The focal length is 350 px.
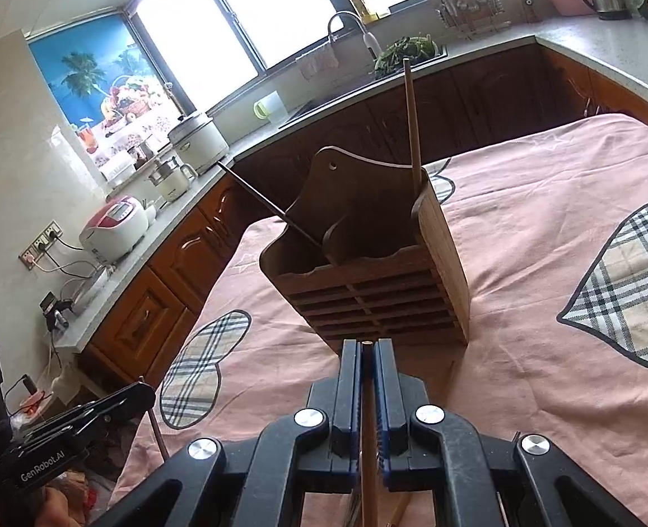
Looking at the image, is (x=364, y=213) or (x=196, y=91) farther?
(x=196, y=91)

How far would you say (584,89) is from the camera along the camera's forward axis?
0.61m

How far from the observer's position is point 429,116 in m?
1.19

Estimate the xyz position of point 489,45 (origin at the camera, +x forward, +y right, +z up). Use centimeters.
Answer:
(93.6, 56.3, 77.8)

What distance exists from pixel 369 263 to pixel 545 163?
13.26 inches

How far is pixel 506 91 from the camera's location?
1.01 metres

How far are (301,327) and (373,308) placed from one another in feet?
0.50

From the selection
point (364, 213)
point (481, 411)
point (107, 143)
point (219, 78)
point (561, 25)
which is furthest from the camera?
point (219, 78)

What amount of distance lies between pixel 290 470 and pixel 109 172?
6.396ft

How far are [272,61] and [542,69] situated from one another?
161.2 cm

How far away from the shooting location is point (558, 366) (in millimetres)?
209

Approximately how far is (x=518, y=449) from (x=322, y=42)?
2.09 metres

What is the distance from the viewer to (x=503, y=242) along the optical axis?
0.34 metres

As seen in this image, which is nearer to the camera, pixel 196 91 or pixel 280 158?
pixel 280 158

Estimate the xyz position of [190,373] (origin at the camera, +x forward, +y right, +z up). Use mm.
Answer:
(469, -202, -162)

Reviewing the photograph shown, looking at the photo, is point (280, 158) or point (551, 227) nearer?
point (551, 227)

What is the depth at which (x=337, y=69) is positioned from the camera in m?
1.63

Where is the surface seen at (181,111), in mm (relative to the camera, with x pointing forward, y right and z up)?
(2205, -1074, 1092)

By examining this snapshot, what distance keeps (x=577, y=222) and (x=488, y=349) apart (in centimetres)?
17.7

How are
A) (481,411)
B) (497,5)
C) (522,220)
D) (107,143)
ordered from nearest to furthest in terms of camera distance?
(481,411) < (522,220) < (497,5) < (107,143)

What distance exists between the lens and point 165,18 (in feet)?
5.93

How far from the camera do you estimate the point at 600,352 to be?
192 mm

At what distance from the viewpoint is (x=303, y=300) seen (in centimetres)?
30.4
